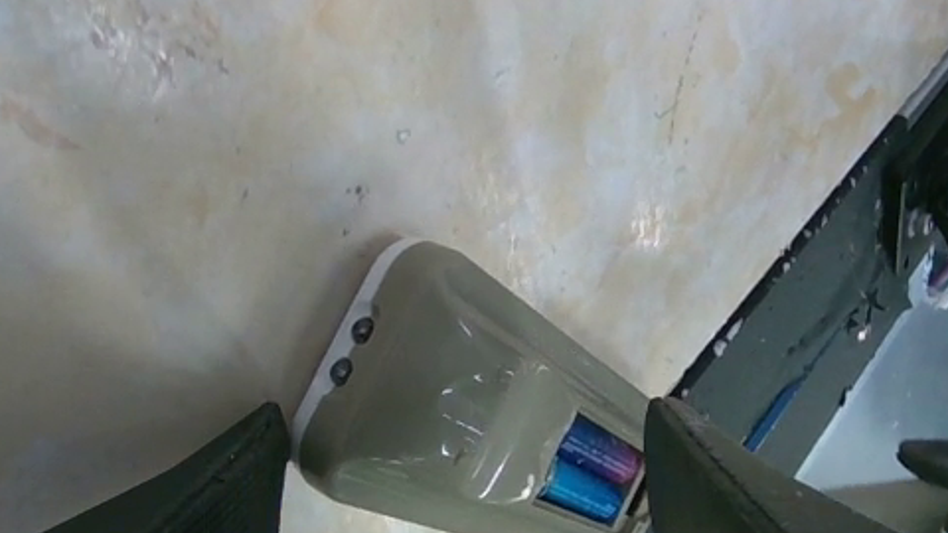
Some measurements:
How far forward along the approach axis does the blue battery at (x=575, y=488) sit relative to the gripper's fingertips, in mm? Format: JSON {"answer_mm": 12}
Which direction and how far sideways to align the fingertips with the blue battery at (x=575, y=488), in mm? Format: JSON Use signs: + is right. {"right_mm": 24}
